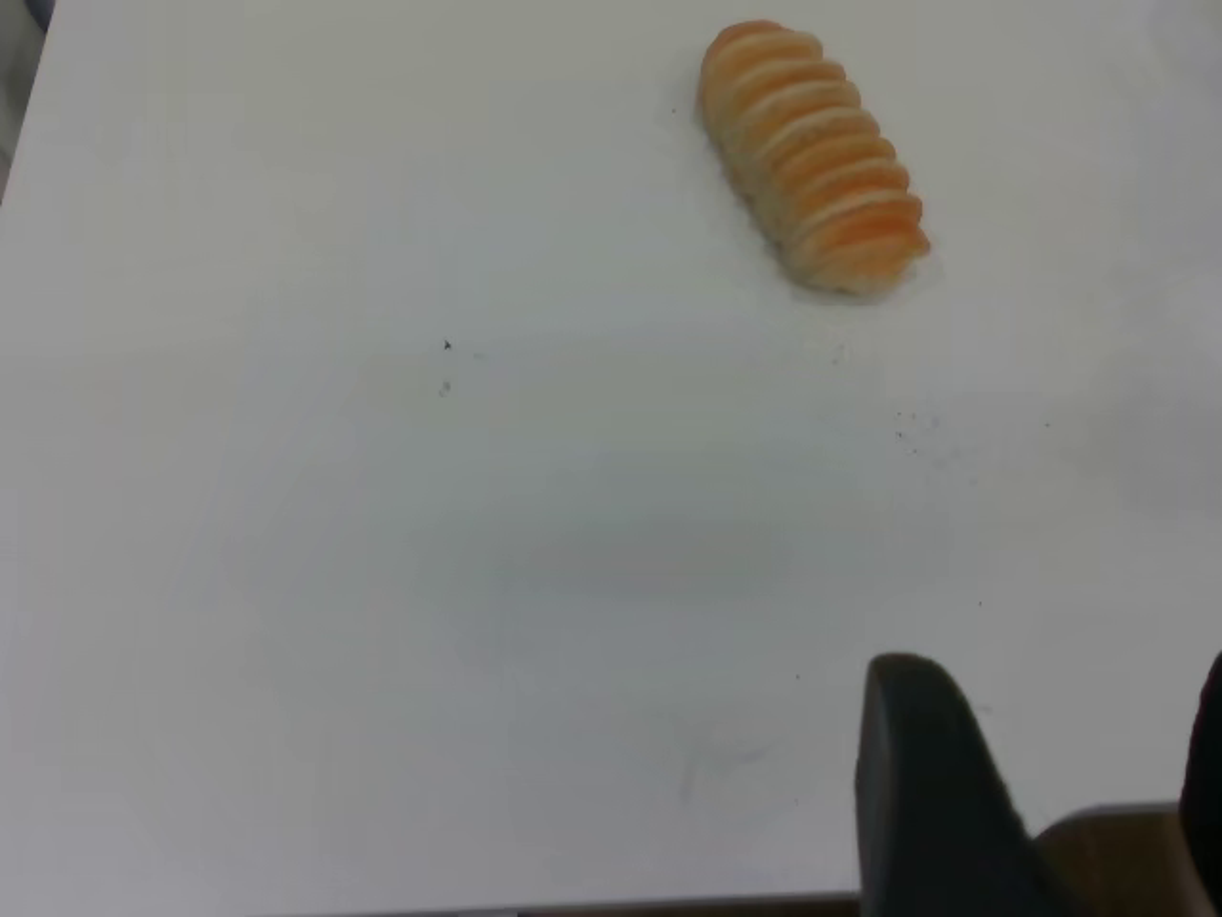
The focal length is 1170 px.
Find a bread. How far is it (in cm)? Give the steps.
Position in the image: (812, 167)
Endpoints: (744, 198), (872, 118)
Span in the image = sqrt((872 - 744)^2 + (198 - 118)^2) = 151 px
Real span: about 6.3 cm
Depth = focal length * real span / span in the image = 1170 * 6.3 / 151 = 48.8 cm
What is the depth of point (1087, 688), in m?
0.432
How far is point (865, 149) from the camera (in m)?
0.492
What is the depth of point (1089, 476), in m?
0.470
